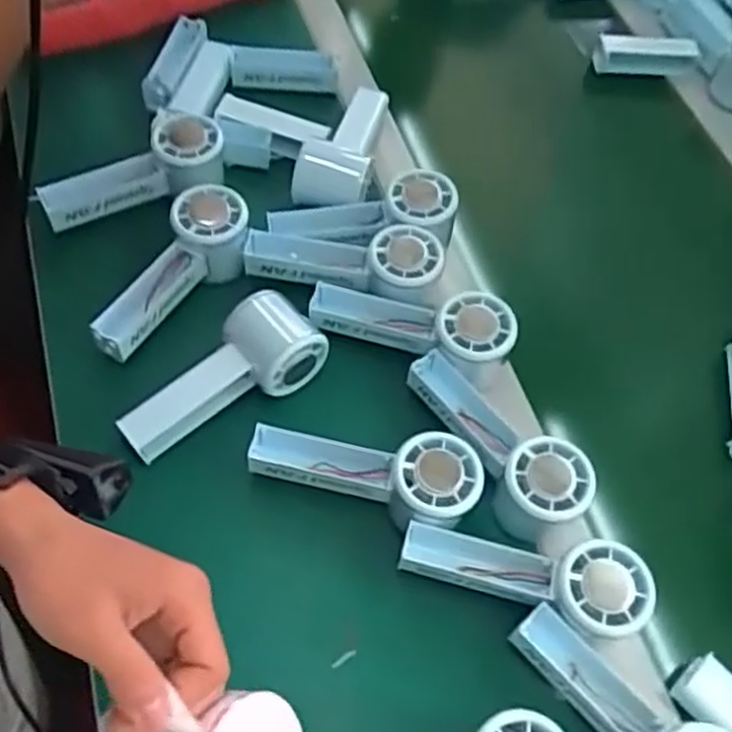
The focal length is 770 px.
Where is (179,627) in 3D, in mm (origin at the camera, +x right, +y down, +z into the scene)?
(-82, 115, 337)

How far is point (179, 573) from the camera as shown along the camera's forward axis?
349 millimetres

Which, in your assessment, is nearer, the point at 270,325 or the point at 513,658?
the point at 513,658

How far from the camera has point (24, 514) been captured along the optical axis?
35.8 centimetres

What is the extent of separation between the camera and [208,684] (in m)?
0.336

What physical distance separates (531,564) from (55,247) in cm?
46.2

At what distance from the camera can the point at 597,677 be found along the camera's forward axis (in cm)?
46.3

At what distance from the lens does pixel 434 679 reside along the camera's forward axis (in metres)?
0.503

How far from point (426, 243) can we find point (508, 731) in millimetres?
338

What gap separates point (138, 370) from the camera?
2.143 ft

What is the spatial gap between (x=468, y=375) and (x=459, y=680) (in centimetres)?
20.2

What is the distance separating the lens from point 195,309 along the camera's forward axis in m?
0.622

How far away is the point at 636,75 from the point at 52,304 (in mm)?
627

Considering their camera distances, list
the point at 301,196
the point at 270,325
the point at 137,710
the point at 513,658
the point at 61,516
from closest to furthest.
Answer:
the point at 137,710
the point at 61,516
the point at 513,658
the point at 270,325
the point at 301,196

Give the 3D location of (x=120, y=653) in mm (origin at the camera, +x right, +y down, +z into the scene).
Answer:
(-102, 119, 319)

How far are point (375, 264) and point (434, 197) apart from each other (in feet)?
0.258

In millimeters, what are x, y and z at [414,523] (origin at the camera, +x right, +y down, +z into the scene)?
(31, 100, 488)

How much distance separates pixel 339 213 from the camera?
62.7 cm

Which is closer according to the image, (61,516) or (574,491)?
(61,516)

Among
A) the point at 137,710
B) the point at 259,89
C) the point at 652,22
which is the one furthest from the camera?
the point at 652,22

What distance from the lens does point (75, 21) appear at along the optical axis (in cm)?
75.0

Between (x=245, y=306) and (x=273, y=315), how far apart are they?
2.3 cm

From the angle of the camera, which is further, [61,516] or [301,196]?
[301,196]
